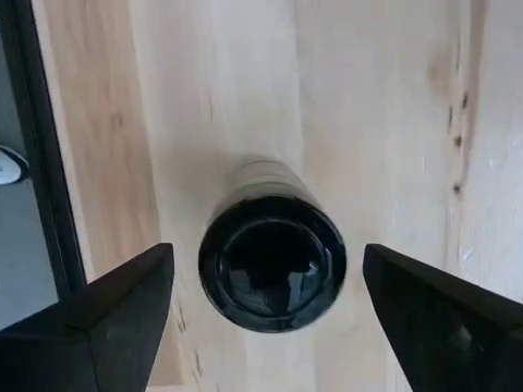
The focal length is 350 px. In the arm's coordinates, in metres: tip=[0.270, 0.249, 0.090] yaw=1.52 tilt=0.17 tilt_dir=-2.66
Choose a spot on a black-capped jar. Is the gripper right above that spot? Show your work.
Black-capped jar: pixel (271, 261)
Where the gripper would land: (271, 257)
Error right in the image ≈ 0.000 m
Error up in the image ≈ 0.001 m
Image right, in the arm's axes = (cos(yaw), sin(yaw)) = (cos(1.52), sin(1.52)) = (0.051, 0.999)
Image up, in the arm's axes = (-sin(yaw), cos(yaw)) = (-0.999, 0.051)
Move = error right * image right + error up * image up = 0.000 * (0.051, 0.999) + 0.001 * (-0.999, 0.051) = (-0.001, 0.000) m
Target = tip + move = (0.270, 0.249) + (-0.001, 0.000) = (0.269, 0.249) m
Length of the move = sqrt((-0.001)^2 + 0.000^2) = 0.001 m
Lined up (within 0.02 m)? 0.001 < 0.02, so yes
